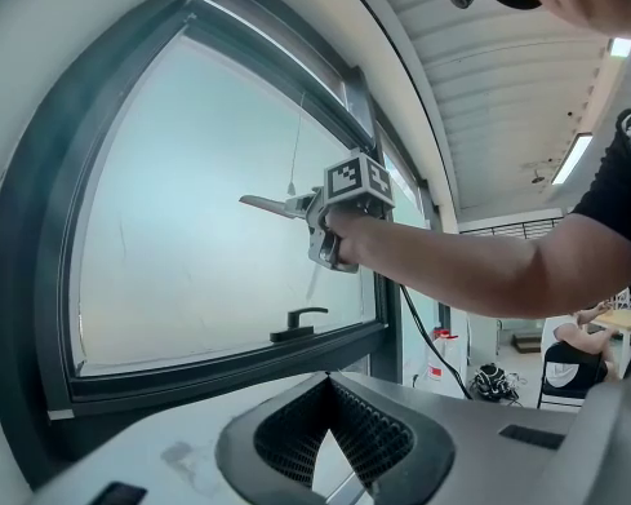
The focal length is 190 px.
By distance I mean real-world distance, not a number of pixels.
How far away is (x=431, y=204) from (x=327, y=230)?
2427 mm

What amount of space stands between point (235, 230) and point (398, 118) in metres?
1.686

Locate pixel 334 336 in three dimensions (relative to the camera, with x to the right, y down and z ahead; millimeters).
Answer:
(49, 217, 471)

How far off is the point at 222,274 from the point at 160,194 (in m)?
0.184

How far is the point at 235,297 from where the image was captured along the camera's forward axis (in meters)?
0.359

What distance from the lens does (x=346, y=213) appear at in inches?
10.89

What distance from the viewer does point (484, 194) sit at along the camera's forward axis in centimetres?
283.2

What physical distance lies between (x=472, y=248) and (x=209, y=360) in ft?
1.297

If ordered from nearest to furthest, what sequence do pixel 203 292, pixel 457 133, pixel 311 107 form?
pixel 203 292
pixel 311 107
pixel 457 133

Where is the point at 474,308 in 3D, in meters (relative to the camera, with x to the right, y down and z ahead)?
(0.193, 0.063, 0.189)

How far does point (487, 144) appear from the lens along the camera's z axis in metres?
1.762

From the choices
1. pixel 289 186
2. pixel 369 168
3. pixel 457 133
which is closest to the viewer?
pixel 369 168

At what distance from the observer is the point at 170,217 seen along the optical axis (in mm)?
302

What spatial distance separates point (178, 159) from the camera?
0.325m

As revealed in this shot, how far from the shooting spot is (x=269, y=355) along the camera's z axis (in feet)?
1.063

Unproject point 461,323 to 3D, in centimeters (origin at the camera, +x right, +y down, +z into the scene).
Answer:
(222.0, 102.7, 239.0)

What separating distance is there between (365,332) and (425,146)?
6.355 ft

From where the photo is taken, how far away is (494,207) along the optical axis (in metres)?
3.014

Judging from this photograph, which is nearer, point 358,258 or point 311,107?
point 358,258

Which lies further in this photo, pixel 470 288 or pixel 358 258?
pixel 358 258

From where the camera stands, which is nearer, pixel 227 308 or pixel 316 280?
pixel 227 308

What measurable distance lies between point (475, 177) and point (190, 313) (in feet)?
12.068

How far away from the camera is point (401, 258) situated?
22.7 cm
